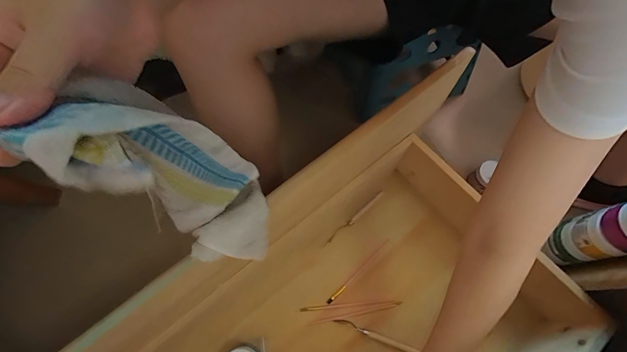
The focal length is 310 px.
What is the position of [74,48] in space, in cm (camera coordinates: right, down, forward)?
(-11.2, -6.0, 14.7)

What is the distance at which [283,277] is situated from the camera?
575 millimetres

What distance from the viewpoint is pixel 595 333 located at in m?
0.44

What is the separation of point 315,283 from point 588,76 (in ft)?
1.60

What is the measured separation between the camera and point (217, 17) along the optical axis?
308mm

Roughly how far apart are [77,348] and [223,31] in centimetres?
33.8

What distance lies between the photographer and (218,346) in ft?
1.75

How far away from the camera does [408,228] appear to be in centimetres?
60.8

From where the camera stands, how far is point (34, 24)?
142mm

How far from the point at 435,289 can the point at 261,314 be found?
0.32 meters

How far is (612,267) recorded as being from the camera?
41.8 cm

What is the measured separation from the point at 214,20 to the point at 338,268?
0.45 m

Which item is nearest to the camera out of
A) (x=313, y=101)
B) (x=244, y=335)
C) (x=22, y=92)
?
(x=22, y=92)

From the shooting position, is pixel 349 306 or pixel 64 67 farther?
pixel 349 306

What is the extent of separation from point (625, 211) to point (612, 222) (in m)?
0.03

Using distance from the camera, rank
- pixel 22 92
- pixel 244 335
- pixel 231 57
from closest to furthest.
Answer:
pixel 22 92, pixel 231 57, pixel 244 335

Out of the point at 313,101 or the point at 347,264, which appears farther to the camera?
the point at 313,101

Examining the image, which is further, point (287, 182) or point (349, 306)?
point (349, 306)

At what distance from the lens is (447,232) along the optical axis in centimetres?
60.7

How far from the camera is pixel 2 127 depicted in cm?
12.6

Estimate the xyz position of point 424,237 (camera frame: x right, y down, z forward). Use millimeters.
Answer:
(213, 120, 603)

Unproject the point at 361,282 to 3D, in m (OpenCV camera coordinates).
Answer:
(0.088, 0.196, 0.578)
